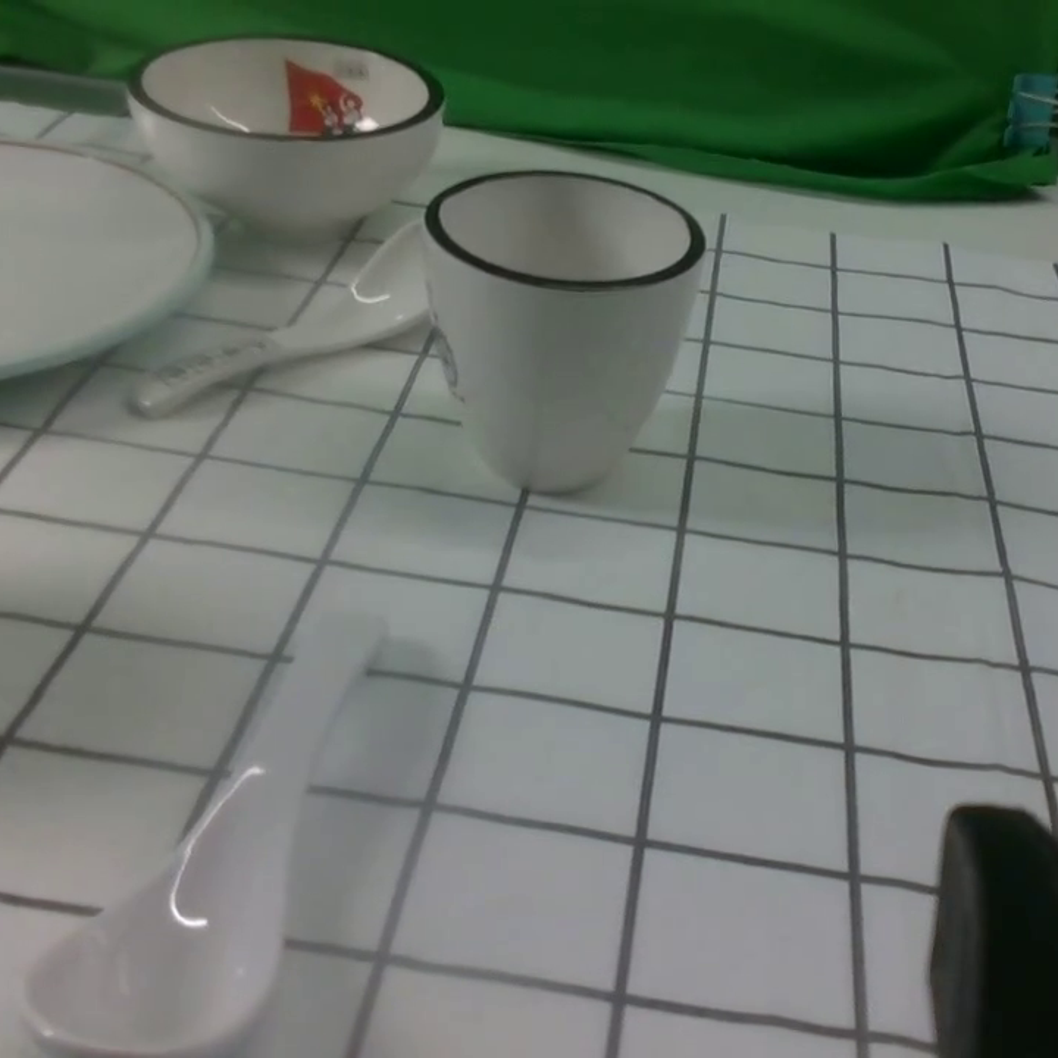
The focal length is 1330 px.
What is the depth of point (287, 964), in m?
0.266
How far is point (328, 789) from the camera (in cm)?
30.3
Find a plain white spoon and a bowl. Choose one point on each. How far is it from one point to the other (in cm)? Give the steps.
Plain white spoon: at (152, 986), depth ≈ 24.9 cm
Bowl: at (309, 163), depth ≈ 48.1 cm
Gap across the image ≈ 22.3 cm
Depth gap = 48.1 − 24.9 = 23.2 cm
Total distance = √(gap across the image² + depth gap²) = √(22.3² + 23.2²) = 32.2 cm
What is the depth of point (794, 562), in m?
0.392
